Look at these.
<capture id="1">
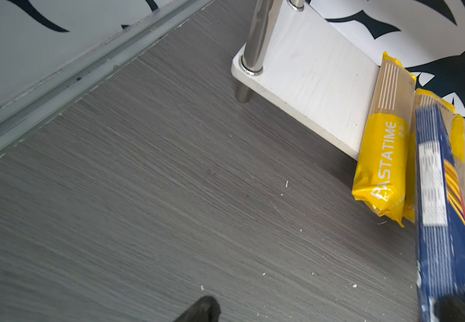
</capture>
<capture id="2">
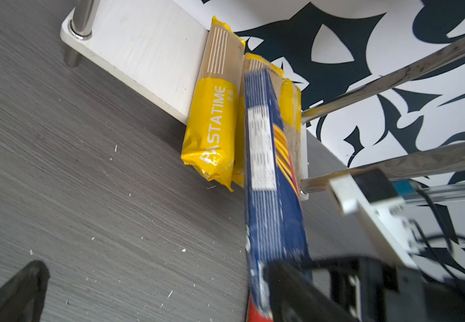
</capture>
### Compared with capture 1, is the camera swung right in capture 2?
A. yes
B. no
A

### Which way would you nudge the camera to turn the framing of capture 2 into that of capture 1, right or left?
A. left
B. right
A

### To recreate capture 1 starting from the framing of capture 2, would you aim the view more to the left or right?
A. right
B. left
B

